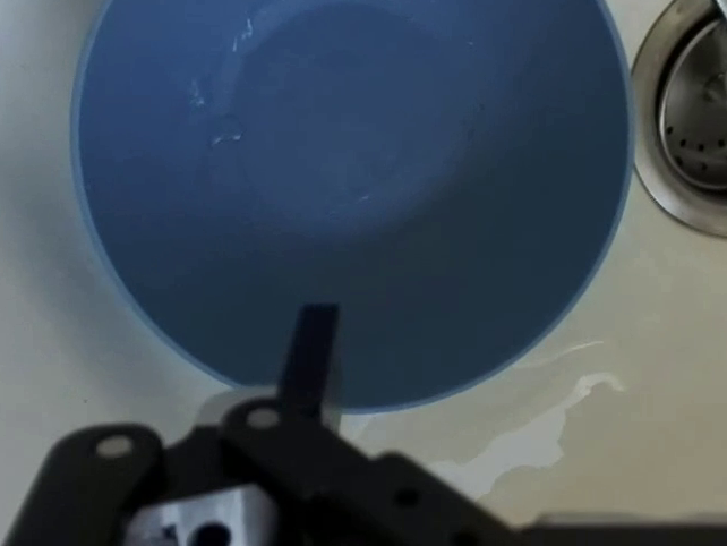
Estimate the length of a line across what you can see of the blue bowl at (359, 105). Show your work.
Physical size: about 17.1 cm
Opposite edges: (73, 132), (630, 132)
Apparent size = 630 - 73 = 557 px
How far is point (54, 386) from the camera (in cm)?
34.2
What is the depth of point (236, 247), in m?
0.313
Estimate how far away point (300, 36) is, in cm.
31.4
